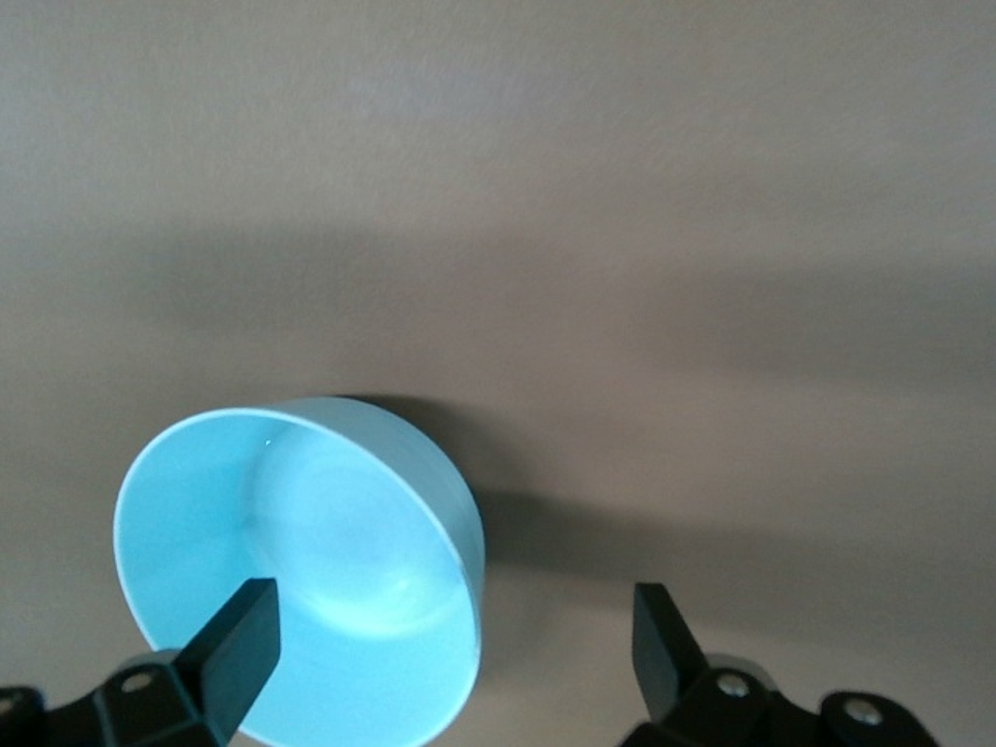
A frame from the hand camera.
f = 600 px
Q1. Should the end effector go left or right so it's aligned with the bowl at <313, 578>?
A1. left

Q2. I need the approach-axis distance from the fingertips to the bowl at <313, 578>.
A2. approx. 0.061 m

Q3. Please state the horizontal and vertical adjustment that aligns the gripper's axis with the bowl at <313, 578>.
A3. left 0.060 m / down 0.024 m

